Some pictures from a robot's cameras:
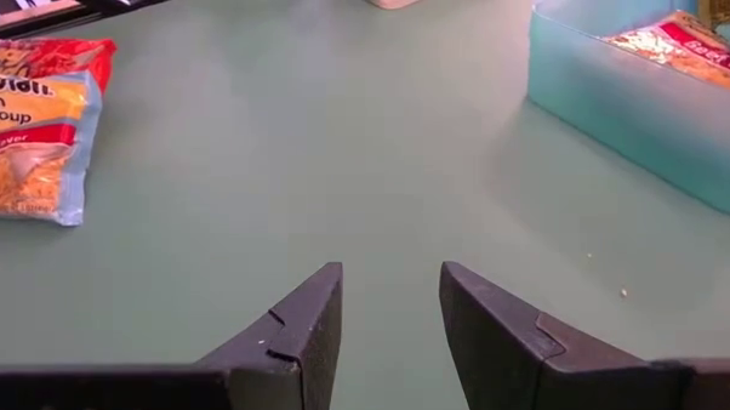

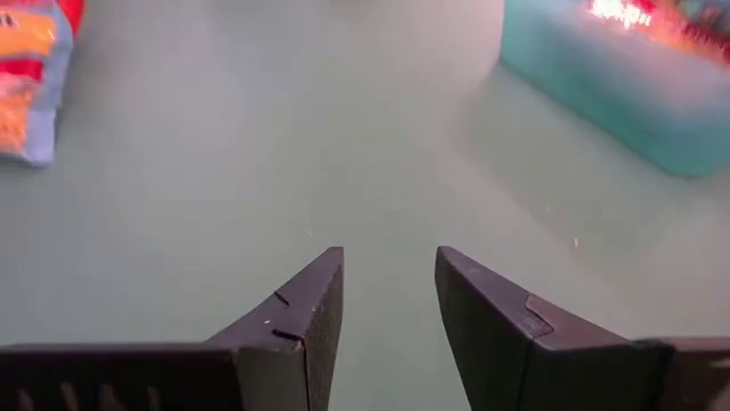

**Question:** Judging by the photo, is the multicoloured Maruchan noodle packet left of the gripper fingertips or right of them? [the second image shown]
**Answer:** left

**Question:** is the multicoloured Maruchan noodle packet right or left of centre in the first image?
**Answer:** left

